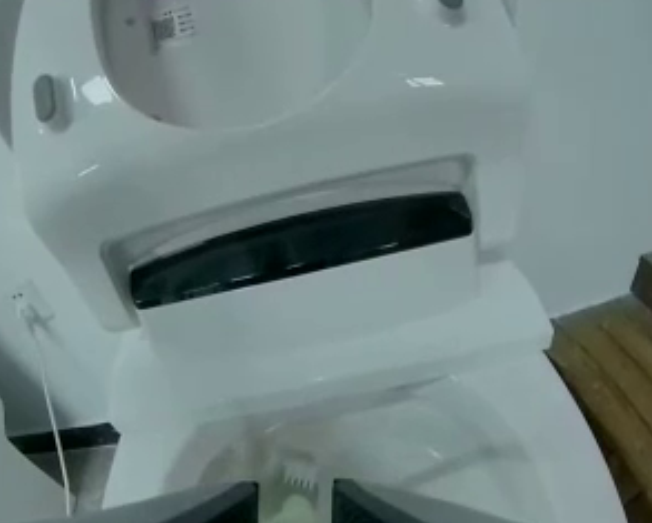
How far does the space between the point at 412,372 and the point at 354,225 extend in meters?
0.125

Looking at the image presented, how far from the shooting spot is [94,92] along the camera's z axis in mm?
196

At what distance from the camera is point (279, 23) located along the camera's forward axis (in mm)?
271

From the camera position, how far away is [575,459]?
0.179 metres

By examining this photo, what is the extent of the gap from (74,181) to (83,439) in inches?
30.00

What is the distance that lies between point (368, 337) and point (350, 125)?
16.0 centimetres

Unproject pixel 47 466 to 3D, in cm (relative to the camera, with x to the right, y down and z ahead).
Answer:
(-71.5, 50.4, 58.9)

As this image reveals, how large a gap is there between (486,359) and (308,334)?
148 millimetres

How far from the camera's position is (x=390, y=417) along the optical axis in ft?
1.099

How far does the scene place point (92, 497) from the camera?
0.522 metres

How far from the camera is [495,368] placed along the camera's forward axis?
255 millimetres

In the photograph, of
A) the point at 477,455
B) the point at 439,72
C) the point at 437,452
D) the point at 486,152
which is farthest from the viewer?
the point at 437,452

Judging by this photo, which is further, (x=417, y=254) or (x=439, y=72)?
(x=417, y=254)

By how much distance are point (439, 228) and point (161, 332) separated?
0.244 m

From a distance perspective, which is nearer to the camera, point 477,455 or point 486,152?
point 486,152

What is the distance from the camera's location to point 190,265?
0.261m

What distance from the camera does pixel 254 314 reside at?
258mm

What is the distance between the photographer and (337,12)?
0.869 ft

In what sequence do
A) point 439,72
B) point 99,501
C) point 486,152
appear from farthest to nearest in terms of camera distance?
1. point 99,501
2. point 486,152
3. point 439,72

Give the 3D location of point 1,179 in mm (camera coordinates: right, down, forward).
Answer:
(-455, -137, 356)

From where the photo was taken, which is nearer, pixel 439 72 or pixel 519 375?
pixel 439 72

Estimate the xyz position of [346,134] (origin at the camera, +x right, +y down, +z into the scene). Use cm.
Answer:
(1.4, -8.5, 22.3)

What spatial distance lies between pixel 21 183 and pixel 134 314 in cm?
14.2
